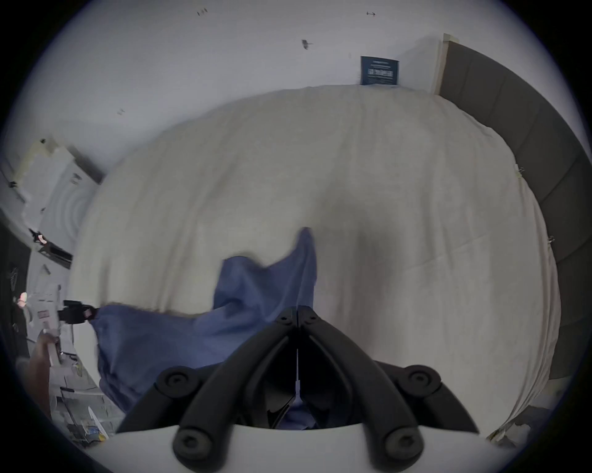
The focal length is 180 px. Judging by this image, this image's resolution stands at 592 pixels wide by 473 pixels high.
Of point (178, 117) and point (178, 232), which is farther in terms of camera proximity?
point (178, 117)

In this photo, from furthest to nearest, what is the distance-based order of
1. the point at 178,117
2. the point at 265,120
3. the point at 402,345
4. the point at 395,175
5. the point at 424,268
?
the point at 178,117 → the point at 265,120 → the point at 395,175 → the point at 424,268 → the point at 402,345

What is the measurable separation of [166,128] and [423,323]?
3.850 feet

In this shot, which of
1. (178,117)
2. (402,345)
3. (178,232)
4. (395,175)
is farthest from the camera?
(178,117)

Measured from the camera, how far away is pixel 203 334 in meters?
0.201

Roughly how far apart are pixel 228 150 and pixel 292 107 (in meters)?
0.237

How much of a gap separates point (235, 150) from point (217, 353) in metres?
0.401

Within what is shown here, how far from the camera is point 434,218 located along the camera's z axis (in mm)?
211

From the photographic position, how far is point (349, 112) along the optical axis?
0.363 metres

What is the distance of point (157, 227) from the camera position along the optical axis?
0.307m

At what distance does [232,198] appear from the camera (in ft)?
0.954

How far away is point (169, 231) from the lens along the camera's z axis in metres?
0.292

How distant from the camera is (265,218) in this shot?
262 millimetres

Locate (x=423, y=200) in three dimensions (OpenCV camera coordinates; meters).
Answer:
(0.203, -0.058, 0.226)

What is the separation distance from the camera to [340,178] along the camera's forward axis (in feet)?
0.879

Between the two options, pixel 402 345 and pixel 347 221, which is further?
pixel 347 221

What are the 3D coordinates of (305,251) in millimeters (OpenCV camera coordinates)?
(13, 19, 224)

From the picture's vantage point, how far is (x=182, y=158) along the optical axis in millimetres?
409

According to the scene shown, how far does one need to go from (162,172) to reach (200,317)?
45.4cm

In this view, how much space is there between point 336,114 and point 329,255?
37.2cm

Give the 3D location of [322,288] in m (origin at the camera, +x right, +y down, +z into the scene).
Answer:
(0.032, 0.063, 0.206)

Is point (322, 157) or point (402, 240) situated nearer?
point (402, 240)

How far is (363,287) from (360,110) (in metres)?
0.438
